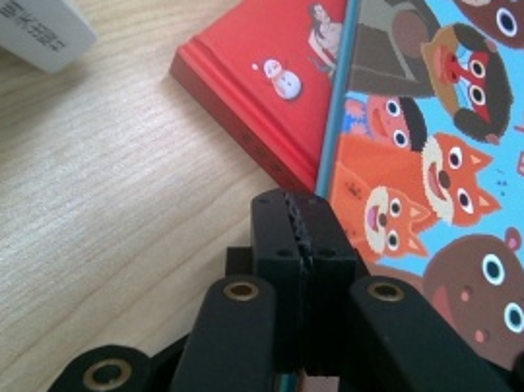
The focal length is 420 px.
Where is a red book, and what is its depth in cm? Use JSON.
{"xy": [255, 66], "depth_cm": 12.1}
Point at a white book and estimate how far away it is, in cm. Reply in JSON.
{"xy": [28, 18], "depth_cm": 8.3}
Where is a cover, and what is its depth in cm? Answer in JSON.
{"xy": [488, 171], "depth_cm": 14.3}
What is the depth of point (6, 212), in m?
0.099
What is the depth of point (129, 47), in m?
0.120
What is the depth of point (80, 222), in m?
0.105
